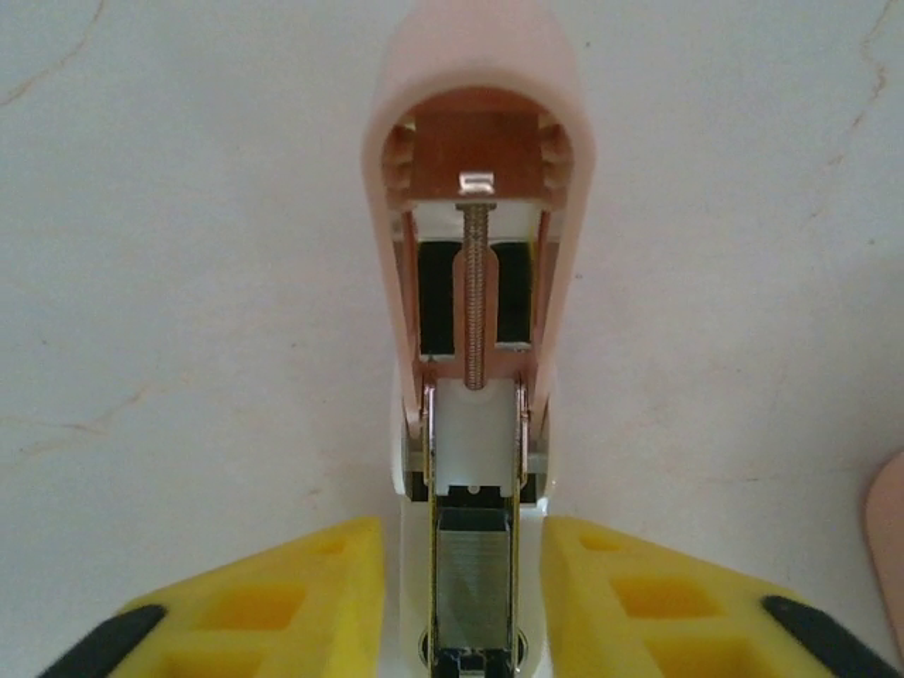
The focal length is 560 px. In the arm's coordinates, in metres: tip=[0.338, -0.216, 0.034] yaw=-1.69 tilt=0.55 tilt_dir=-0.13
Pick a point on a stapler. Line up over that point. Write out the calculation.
Stapler: at (478, 154)
Going straight down, the gripper lands at: (462, 544)
Error right in the image ≈ 0.002 m
Error up in the image ≈ 0.049 m
Image right, in the arm's axes = (cos(yaw), sin(yaw)) = (cos(-1.69), sin(-1.69)) = (-0.119, -0.993)
Image up, in the arm's axes = (-sin(yaw), cos(yaw)) = (0.993, -0.119)
Move = error right × image right + error up × image up = 0.002 × (-0.119, -0.993) + 0.049 × (0.993, -0.119) = (0.048, -0.008) m
Goal = tip + move = (0.338, -0.216) + (0.048, -0.008) = (0.386, -0.224) m
Length of the move = √(0.048² + (-0.008)²) = 0.049 m
Lined up to begin with (within 0.02 m)? 0.049 ≥ 0.02, so no
